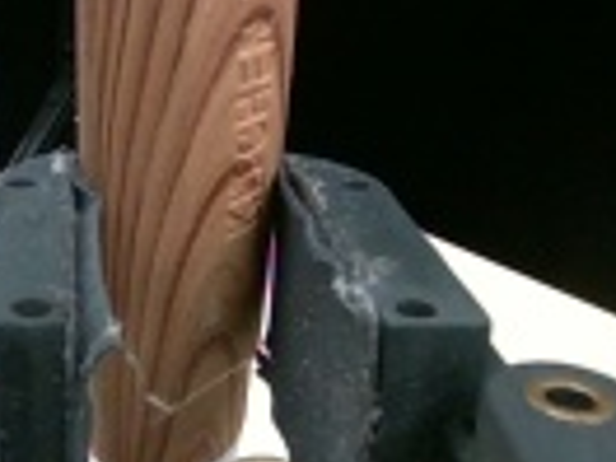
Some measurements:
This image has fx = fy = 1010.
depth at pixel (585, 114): 881 mm
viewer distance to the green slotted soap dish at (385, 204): green slotted soap dish not visible
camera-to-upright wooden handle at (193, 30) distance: 90 mm
